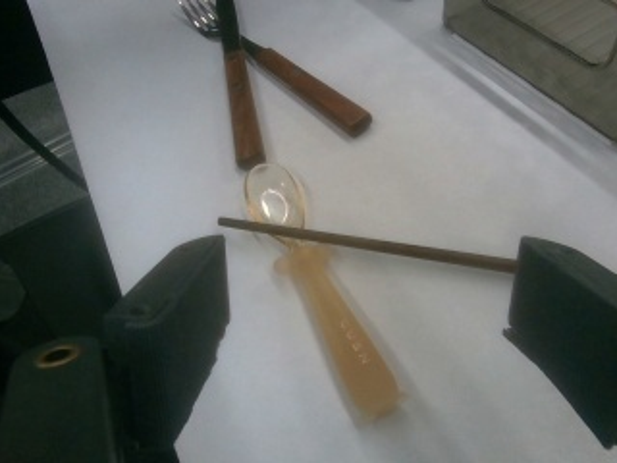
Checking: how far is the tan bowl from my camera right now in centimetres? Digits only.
not in frame
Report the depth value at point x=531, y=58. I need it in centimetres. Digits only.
21.9
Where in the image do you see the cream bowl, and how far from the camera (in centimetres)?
not in frame
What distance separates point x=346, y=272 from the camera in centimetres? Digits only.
19.2
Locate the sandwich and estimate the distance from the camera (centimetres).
not found
